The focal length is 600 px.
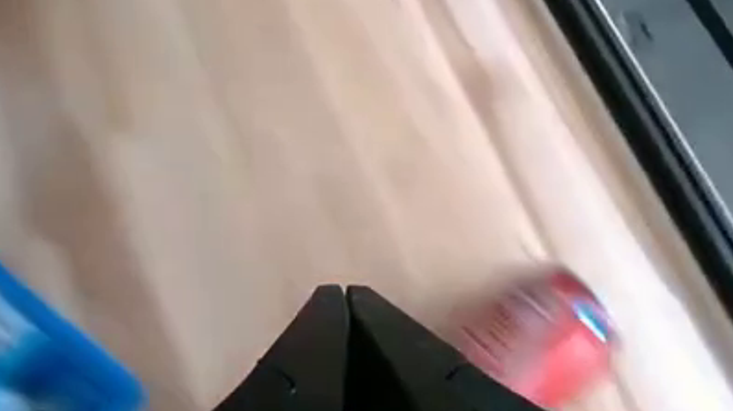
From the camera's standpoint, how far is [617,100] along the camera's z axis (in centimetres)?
42.8

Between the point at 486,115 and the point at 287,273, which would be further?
the point at 486,115

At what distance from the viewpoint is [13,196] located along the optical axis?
30.1 centimetres

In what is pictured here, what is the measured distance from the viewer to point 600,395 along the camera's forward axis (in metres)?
0.356

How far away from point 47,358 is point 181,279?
0.079m

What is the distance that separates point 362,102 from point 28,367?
0.241 m

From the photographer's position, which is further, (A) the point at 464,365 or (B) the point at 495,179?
(B) the point at 495,179

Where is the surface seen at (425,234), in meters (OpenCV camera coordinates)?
(0.033, 0.017, 0.361)

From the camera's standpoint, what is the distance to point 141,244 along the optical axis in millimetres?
312

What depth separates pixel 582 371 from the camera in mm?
293

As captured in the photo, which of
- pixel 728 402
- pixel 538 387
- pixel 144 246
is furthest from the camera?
pixel 728 402

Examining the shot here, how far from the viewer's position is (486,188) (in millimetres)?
383

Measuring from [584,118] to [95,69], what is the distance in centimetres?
31.8

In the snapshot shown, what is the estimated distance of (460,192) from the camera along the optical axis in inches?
14.86

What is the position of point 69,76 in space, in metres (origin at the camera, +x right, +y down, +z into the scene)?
(-0.175, -0.076, 0.333)

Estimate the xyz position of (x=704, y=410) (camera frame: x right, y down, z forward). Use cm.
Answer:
(19.4, 11.9, 37.0)

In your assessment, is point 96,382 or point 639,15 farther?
point 639,15

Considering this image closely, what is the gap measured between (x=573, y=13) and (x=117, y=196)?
0.336 m

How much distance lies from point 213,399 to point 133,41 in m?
0.217

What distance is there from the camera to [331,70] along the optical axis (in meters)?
0.383

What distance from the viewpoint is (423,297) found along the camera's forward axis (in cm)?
34.6

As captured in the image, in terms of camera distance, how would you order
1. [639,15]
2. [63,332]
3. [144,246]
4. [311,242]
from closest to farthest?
[63,332]
[144,246]
[311,242]
[639,15]

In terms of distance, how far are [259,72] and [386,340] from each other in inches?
12.25
